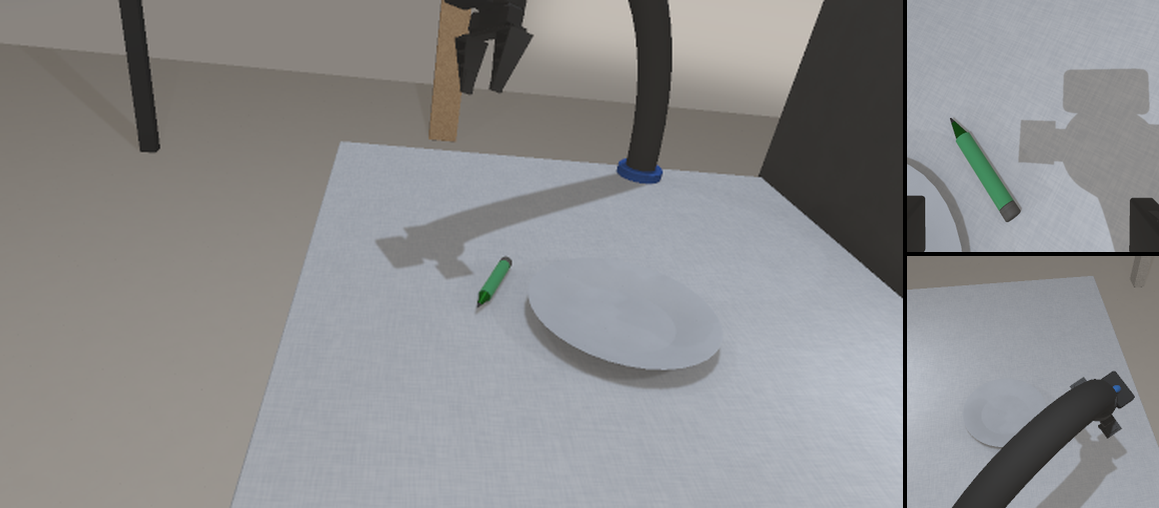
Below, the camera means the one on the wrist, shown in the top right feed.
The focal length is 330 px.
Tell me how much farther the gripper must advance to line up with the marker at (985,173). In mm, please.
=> Something like 235 millimeters.
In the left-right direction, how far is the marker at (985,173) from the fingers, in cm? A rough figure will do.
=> My estimate is 4 centimeters left.
